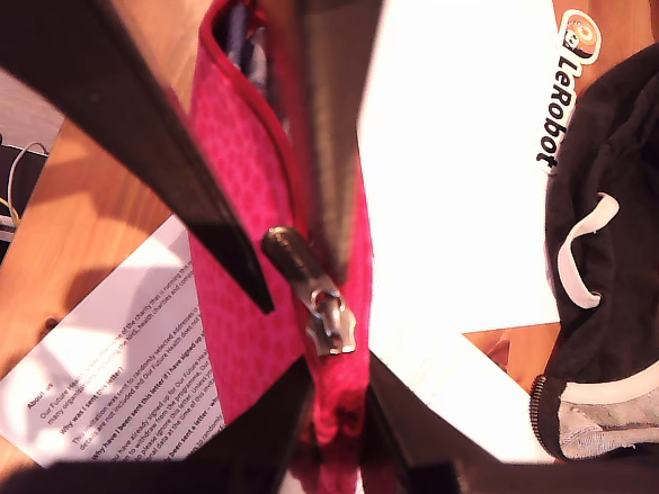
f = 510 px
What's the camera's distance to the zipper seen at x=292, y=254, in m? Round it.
0.11 m
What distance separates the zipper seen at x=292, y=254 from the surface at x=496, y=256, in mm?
297 mm
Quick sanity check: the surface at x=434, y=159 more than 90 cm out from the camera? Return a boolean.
false
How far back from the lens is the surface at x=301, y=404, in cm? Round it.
10 cm
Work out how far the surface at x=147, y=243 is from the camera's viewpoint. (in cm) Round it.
30 cm
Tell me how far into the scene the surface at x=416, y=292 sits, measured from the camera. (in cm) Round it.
35 cm
